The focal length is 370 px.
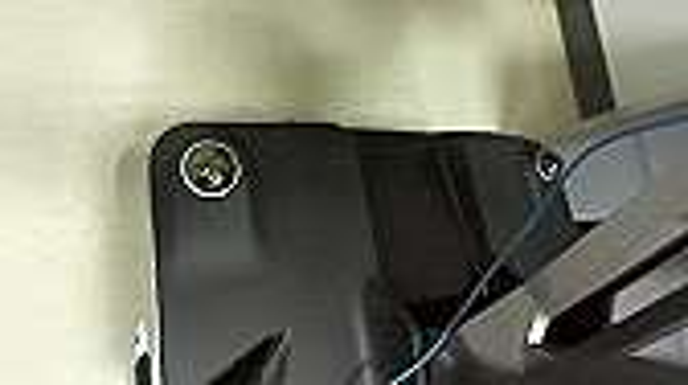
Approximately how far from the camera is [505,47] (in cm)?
110.1

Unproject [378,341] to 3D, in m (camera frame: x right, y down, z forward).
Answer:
(0.036, 0.156, 0.386)

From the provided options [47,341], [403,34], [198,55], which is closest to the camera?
[47,341]

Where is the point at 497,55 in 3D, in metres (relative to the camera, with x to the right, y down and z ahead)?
(0.445, -0.398, 1.079)

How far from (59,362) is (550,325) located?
630 mm

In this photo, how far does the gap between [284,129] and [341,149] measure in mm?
72

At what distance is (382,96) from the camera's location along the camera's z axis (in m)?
0.870

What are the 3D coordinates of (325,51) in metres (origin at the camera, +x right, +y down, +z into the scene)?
(-0.041, -0.307, 0.808)

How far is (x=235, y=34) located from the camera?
0.716 meters

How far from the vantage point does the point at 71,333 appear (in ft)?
1.763

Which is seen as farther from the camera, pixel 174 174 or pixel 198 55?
pixel 198 55

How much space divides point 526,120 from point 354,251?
920 mm

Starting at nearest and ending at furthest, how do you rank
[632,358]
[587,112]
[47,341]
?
[632,358] < [47,341] < [587,112]

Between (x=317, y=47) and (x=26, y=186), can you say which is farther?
(x=317, y=47)

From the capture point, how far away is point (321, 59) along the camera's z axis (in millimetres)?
802

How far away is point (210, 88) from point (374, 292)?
49.5 centimetres

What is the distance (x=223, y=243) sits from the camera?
36.3cm

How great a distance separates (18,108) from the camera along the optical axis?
0.552m

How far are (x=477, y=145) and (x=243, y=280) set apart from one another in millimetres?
400

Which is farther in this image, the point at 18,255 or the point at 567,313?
the point at 18,255

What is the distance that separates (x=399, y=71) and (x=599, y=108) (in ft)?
2.847

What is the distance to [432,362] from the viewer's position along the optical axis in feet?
1.169

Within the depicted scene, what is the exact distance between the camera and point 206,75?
0.682m
